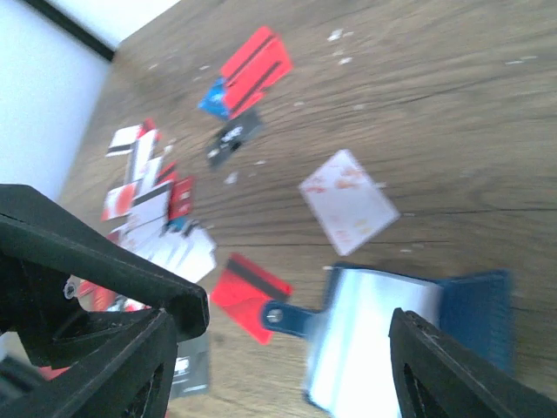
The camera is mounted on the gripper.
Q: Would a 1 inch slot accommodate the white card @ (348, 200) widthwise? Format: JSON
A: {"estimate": false}
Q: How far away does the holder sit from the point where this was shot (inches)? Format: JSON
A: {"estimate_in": 8.4}
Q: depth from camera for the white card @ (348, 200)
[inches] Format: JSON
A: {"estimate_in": 11.3}
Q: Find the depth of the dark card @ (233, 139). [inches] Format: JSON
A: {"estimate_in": 16.2}
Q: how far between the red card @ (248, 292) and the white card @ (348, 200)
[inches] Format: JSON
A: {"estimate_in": 4.9}
